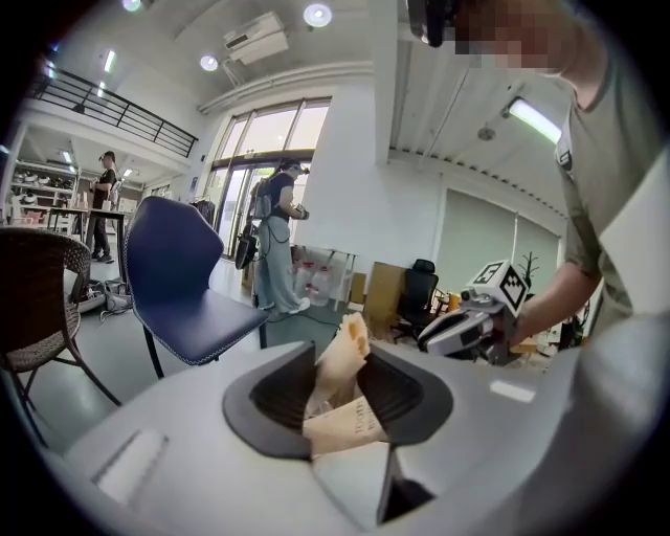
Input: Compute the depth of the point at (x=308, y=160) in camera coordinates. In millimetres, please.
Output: 2809 millimetres
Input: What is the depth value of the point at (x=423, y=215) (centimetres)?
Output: 227.2 centimetres
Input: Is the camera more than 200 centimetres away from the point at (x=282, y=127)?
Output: Yes
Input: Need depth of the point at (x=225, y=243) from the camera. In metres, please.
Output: 3.360 metres
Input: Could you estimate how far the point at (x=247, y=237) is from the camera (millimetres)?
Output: 1263 millimetres
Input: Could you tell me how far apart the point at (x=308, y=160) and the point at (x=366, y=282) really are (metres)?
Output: 2.634 metres
